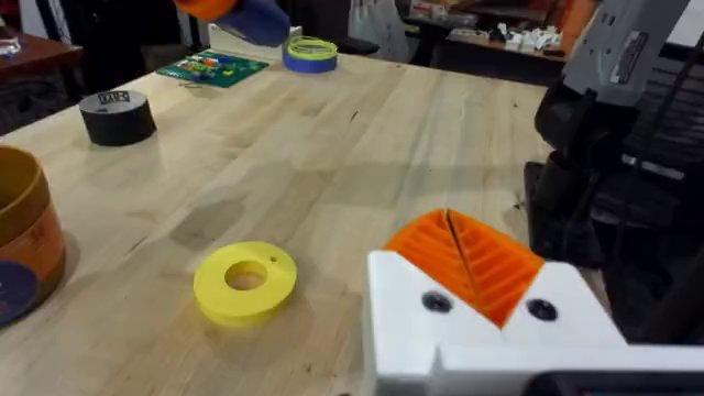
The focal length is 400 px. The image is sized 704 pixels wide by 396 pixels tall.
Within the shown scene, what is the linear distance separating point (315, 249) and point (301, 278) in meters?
0.043

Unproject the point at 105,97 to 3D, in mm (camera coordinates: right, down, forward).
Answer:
(-350, -150, 576)

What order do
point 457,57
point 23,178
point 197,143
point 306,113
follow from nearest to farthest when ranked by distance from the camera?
point 23,178, point 197,143, point 306,113, point 457,57

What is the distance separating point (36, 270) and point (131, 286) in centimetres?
7.0

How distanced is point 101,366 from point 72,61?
126.8 centimetres

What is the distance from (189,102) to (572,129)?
584 millimetres

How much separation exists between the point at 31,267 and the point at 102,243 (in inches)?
3.48

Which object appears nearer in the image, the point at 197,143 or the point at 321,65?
the point at 197,143

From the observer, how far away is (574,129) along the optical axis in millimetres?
393

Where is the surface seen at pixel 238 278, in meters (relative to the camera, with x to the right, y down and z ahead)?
(-0.102, 0.071, 0.368)

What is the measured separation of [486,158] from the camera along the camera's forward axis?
0.592 metres

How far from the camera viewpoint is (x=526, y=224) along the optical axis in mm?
469

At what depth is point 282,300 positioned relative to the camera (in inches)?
13.29

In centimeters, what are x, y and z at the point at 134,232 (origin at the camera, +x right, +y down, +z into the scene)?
(-22.1, 3.2, 41.4)

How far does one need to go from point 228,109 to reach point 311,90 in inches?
6.79

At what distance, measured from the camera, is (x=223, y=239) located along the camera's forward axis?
41.5 cm

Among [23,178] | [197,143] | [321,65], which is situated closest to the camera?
[23,178]

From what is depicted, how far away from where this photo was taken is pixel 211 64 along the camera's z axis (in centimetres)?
83.6

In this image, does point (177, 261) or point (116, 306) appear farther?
point (177, 261)

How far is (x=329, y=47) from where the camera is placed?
2.933 ft

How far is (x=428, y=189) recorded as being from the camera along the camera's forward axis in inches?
20.31

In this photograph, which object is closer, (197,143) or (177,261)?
(177,261)

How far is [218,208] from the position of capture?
456 millimetres
